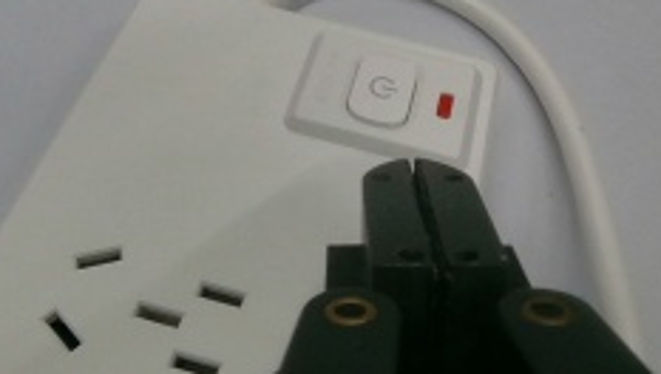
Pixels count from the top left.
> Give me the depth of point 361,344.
Roughly 6.7 centimeters
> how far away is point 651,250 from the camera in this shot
Roughly 14.7 centimeters
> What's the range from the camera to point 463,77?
Roughly 13.6 centimeters
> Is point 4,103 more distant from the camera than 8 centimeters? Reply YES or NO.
YES
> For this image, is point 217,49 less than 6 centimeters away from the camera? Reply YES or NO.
NO
